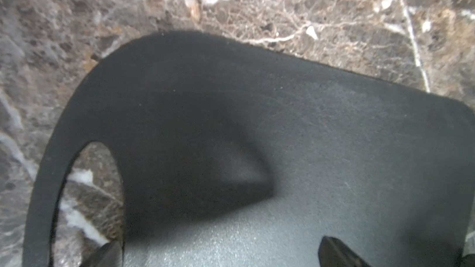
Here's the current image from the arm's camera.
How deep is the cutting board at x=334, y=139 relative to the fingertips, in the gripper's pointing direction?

Projected onto the approach axis, the distance from the fingertips to the cutting board at x=334, y=139 comes to 51 millimetres.

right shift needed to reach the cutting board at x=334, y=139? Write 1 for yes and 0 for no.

1

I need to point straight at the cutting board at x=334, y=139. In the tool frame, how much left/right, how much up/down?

The sideways and vertical offset from the gripper's axis to the cutting board at x=334, y=139 is 76 millimetres to the right and 31 millimetres up.

